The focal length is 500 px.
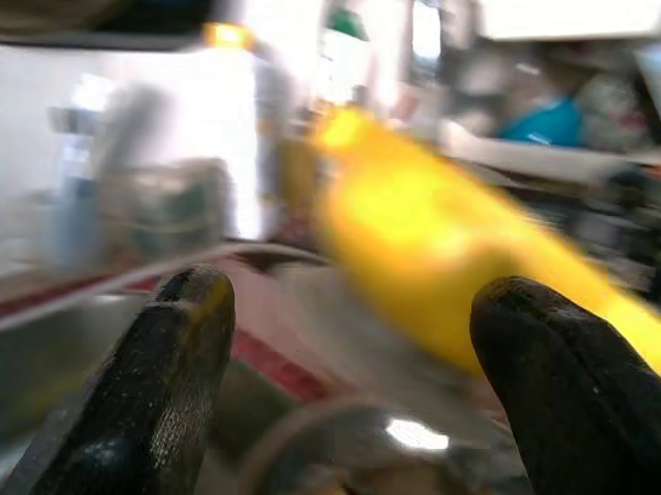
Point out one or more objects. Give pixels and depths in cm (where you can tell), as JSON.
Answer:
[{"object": "steel bowl", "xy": [389, 485], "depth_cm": 24.7}, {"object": "blurred yellow bowl", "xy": [438, 242]}]

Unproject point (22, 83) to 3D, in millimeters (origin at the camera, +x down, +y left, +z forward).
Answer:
(-151, 282, 444)

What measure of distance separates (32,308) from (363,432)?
0.314m

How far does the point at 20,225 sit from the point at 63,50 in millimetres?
172

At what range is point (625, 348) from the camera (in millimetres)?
69

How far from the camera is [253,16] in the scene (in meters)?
0.588

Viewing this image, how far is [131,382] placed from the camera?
0.061 m

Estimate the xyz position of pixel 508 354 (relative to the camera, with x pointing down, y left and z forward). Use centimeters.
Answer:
(1.9, -3.2, 8.9)

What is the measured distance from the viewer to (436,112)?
2.557ft

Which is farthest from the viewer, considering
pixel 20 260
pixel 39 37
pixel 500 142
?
pixel 500 142

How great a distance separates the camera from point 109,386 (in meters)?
0.061

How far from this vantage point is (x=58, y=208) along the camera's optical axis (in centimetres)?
43.3

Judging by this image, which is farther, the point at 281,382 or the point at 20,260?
the point at 20,260

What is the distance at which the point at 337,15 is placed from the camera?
0.618 m

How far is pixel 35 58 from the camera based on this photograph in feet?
1.465

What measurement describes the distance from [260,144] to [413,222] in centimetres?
39.9

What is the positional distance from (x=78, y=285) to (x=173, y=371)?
0.441 metres

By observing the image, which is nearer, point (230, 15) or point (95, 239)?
point (95, 239)
